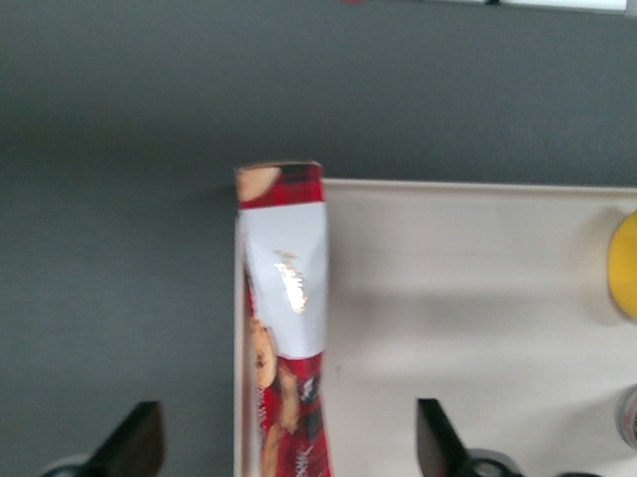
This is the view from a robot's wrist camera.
Q1. Does this frame include the tray? Reply YES or NO.
A1. YES

Q2. Where along the depth axis is the red cookie box located at (286, 358), counting from the camera?
A2. The depth is 7.8 inches.

